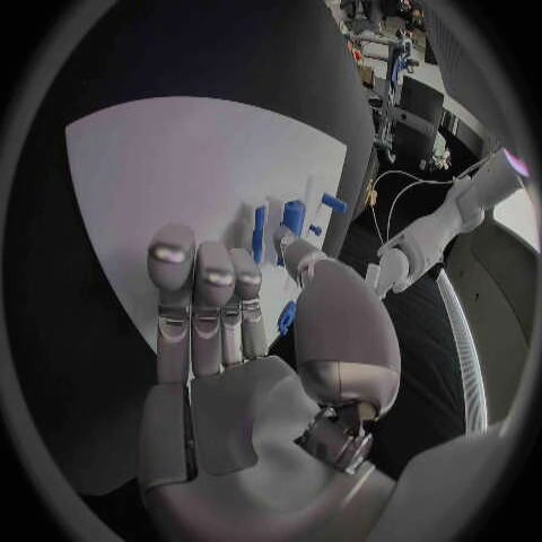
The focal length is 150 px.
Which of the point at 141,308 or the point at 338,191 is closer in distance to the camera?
the point at 141,308

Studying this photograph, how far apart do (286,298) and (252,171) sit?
250mm

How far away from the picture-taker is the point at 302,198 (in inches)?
7.88

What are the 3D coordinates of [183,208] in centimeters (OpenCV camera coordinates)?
(-5.7, -3.4, 9.1)

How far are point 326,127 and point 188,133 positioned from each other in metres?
0.202

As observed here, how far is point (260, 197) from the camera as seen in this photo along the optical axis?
14.3 centimetres

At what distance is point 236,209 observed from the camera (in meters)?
0.128

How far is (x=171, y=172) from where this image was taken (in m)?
0.075

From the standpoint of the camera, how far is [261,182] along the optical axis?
13.5 cm

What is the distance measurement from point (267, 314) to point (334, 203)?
20.0cm

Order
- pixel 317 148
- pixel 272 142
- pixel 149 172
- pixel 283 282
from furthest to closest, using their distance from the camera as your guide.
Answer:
pixel 283 282 → pixel 317 148 → pixel 272 142 → pixel 149 172

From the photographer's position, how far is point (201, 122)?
74mm

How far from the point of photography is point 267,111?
0.103m

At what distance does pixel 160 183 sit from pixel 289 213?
116mm

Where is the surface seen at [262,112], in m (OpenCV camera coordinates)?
(-0.004, -0.105, 0.101)

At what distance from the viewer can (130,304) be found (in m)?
0.083

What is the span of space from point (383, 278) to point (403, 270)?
0.187 feet

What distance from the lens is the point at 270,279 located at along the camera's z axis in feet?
0.758

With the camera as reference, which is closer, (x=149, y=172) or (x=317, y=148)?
(x=149, y=172)

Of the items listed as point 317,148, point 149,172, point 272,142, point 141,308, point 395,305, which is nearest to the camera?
point 149,172

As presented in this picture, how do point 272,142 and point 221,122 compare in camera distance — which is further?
point 272,142

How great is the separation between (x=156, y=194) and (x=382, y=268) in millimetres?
453

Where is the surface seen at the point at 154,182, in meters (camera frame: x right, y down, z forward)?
(-0.066, -0.042, 0.069)
